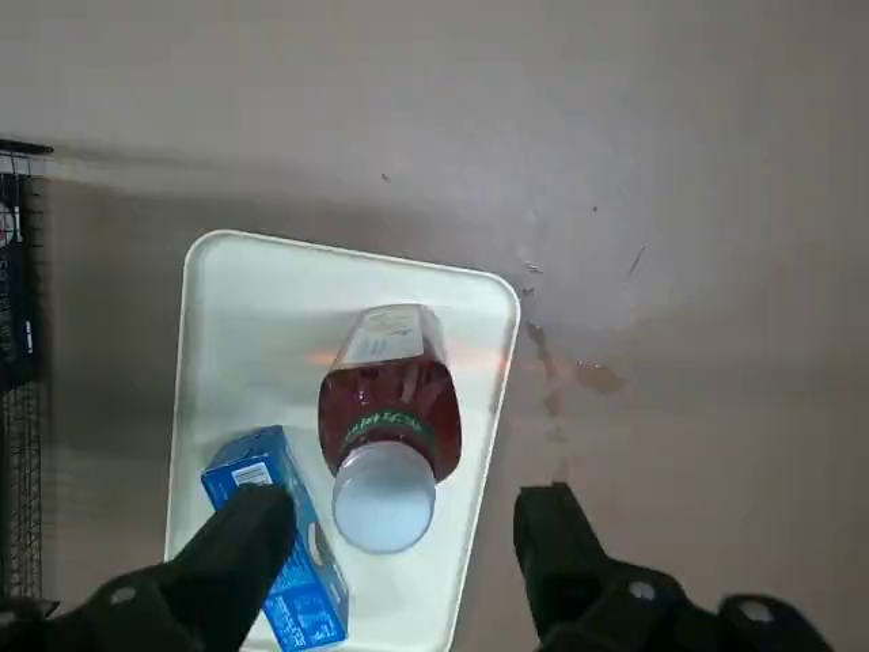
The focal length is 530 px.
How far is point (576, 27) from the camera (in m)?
0.389
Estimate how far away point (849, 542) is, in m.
0.502
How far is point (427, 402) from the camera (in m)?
0.250
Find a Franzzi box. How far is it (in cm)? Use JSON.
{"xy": [306, 603], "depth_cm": 41.5}
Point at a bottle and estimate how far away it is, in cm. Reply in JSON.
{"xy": [390, 427], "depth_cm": 22.3}
